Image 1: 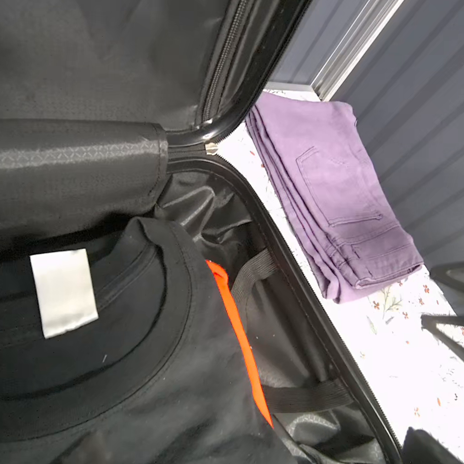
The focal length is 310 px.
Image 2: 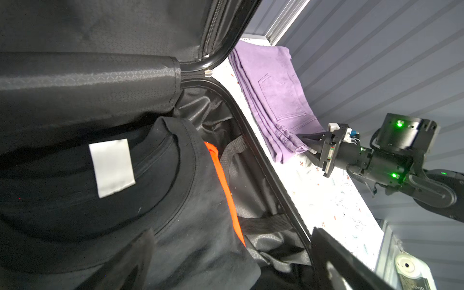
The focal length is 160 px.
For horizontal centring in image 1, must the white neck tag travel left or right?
right
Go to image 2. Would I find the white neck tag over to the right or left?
left
